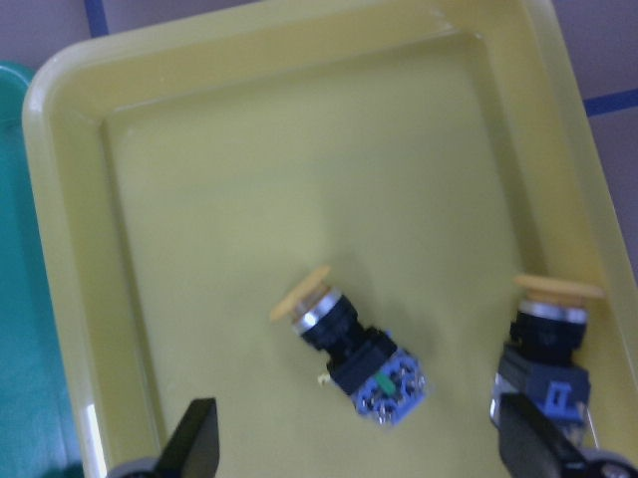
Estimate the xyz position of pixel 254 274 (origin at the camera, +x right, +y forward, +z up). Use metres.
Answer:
(-0.038, 0.265, -0.020)

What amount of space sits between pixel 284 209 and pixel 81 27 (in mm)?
164

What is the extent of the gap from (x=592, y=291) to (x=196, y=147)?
0.740ft

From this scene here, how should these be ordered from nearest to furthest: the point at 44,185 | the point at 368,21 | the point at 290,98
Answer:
the point at 44,185, the point at 368,21, the point at 290,98

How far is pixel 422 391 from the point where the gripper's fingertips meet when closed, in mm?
95

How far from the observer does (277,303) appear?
0.264 meters

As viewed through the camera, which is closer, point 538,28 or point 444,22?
point 538,28

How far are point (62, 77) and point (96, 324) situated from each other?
0.414ft

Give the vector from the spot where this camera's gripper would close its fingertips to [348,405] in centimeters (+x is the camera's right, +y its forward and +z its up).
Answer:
(0.4, 10.1, -3.6)

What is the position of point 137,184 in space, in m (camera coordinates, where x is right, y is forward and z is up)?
(-0.106, 0.268, 0.032)

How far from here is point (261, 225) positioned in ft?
0.877

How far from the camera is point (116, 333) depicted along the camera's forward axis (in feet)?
0.789

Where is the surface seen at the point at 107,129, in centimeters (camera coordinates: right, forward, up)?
(-12.3, 26.7, 6.3)

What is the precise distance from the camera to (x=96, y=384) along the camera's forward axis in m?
0.219

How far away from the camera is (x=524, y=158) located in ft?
0.869

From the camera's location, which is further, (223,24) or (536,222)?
(536,222)

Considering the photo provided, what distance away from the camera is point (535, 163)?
0.259 metres

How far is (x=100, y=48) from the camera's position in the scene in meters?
0.234

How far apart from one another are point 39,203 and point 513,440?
22.8 centimetres

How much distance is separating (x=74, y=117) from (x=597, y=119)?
11.69 inches

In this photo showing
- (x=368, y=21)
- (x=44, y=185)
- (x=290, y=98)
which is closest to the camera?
(x=44, y=185)

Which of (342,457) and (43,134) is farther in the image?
(342,457)

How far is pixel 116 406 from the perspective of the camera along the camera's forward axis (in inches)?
8.93

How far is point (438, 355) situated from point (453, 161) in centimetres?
11.2

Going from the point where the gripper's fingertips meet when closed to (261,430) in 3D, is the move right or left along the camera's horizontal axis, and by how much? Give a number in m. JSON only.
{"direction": "left", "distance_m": 0.045}

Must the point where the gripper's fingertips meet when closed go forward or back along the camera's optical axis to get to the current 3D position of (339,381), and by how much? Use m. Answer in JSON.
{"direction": "forward", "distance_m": 0.073}

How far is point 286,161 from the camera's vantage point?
0.886ft
